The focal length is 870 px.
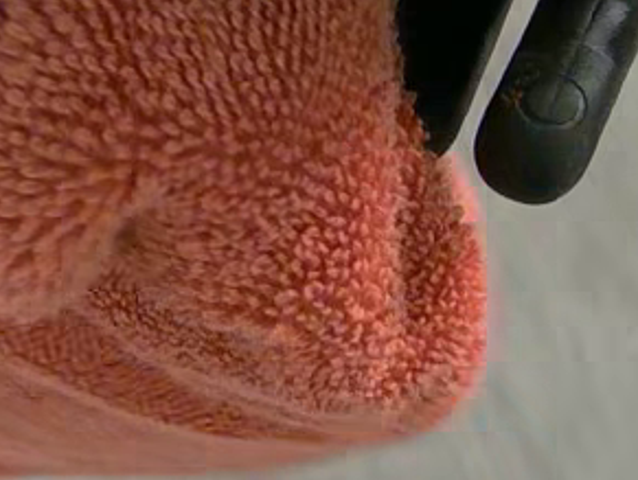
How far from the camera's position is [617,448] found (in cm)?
46.1

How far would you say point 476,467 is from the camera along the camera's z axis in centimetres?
46.9

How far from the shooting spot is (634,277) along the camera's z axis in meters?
0.47

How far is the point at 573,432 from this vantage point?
46.5 cm

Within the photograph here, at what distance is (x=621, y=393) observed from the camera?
0.47m
